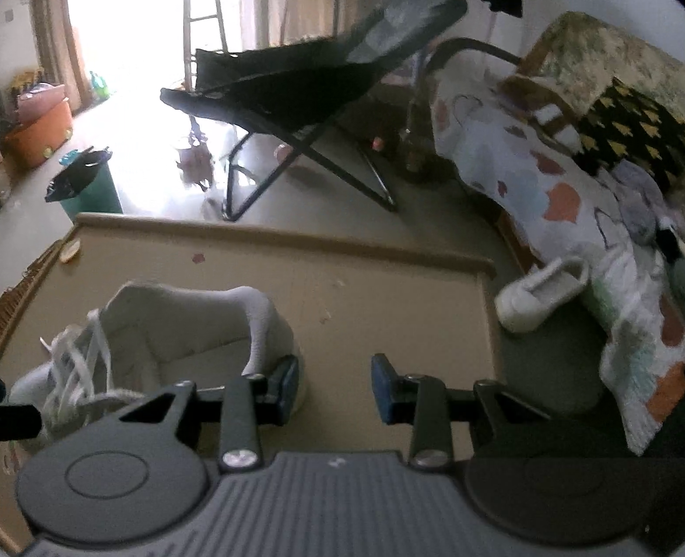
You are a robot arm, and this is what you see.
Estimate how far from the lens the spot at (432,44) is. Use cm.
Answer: around 100 cm
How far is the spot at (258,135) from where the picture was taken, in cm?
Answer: around 134 cm
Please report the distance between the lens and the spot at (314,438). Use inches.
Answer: around 7 in
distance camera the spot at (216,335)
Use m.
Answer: around 0.17 m
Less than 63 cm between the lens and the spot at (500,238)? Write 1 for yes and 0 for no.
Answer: 0
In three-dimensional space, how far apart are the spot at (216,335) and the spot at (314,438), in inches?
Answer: around 4 in
